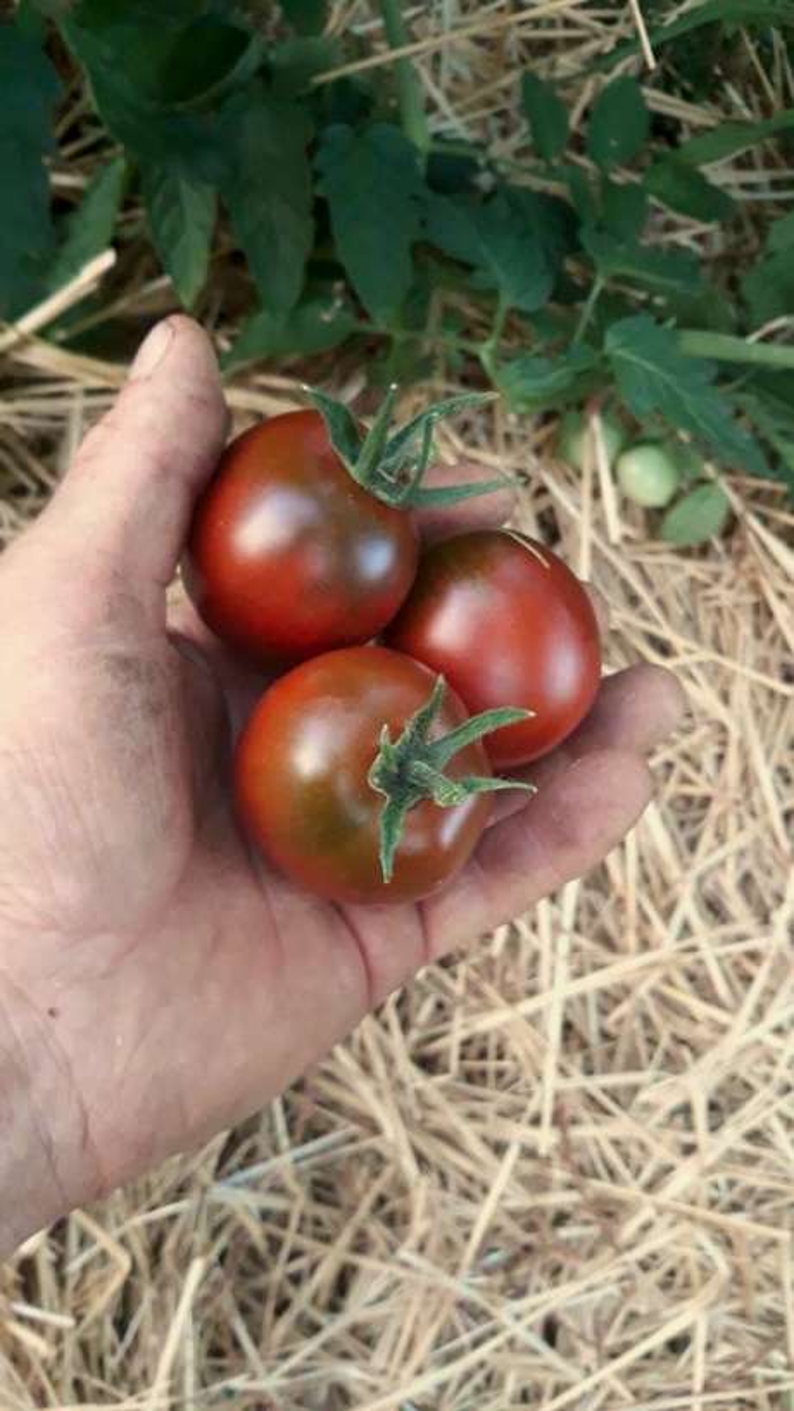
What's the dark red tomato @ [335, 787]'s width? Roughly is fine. 5 centimetres
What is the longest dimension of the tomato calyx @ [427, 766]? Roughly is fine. 4 centimetres
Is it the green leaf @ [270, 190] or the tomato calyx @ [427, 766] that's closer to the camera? the tomato calyx
